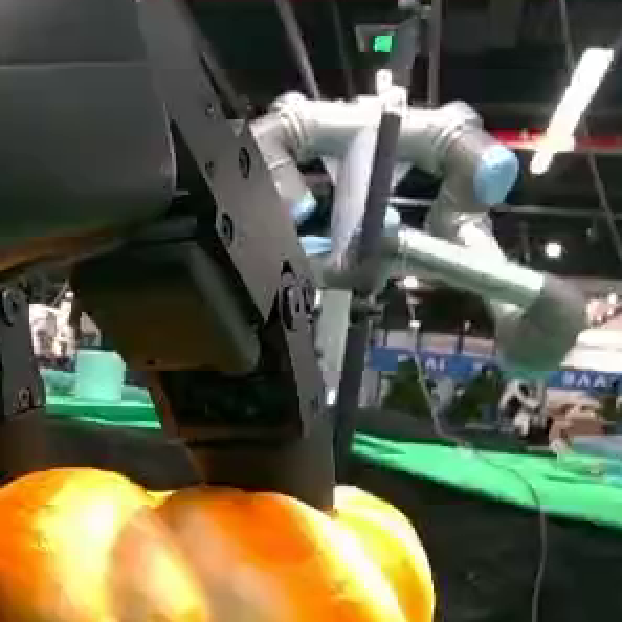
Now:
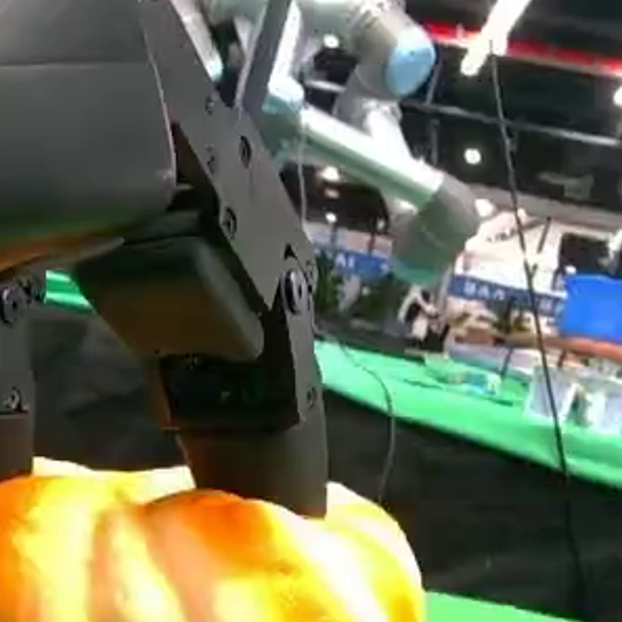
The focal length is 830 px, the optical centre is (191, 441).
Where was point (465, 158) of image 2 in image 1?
[547, 252]
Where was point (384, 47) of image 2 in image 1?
[468, 163]
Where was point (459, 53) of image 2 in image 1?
[528, 155]
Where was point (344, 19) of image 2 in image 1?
[427, 144]
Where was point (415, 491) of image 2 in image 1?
[570, 584]
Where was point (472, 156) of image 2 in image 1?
[553, 249]
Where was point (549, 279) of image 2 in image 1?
out of view
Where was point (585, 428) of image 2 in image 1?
out of view
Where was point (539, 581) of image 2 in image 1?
out of view
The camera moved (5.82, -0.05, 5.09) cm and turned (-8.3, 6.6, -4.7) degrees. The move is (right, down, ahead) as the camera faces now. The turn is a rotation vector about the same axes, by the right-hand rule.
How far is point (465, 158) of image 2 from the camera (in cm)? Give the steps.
Same point in image 1: (547, 252)
Lens distortion: small
With the camera's turn undone = (547, 252) rotated by (8.3, -6.6, 4.7) degrees = (470, 158)
Parallax in x = 470 - 465 = 5 px, too small to triangulate
Depth by eye ~ 561.3 cm
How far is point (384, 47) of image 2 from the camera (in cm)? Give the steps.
Same point in image 1: (468, 163)
Lens distortion: too large to triangulate
Depth by eye ~ 164.4 cm
